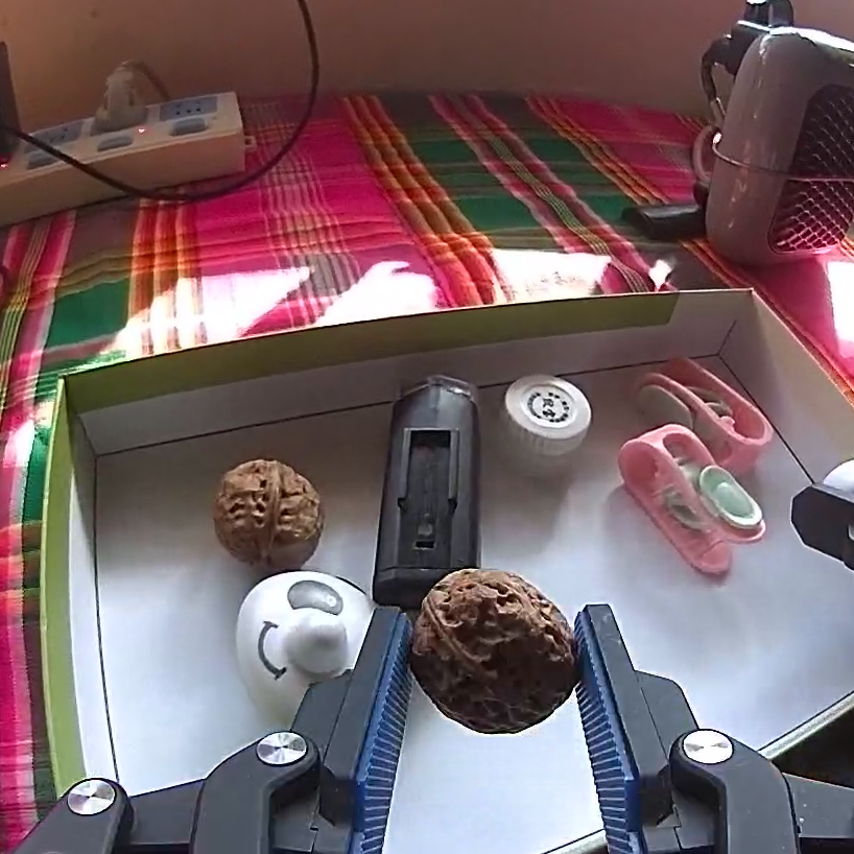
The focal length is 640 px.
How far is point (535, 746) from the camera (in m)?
0.145
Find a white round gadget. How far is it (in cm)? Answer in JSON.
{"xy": [291, 646], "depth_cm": 12.8}
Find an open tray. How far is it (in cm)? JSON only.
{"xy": [386, 369], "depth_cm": 19.4}
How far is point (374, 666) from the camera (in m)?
0.099
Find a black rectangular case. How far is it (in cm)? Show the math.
Pixel: (430, 496)
Endpoints: (383, 489), (478, 500)
Size in the image = √((478 − 383)² + (500 − 489)²) = 96 px
Actual size ≈ 2.5 cm
Distance = focal length × actual size ÷ size in the image = 640 × 2.5 ÷ 96 = 16.7 cm
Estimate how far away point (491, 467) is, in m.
0.197
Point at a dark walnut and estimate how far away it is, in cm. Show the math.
Pixel: (493, 664)
Endpoints: (433, 588), (550, 714)
Size in the image = √((550 − 433)² + (714 − 588)²) = 172 px
Actual size ≈ 3.1 cm
Distance = focal length × actual size ÷ size in the image = 640 × 3.1 ÷ 172 = 11.5 cm
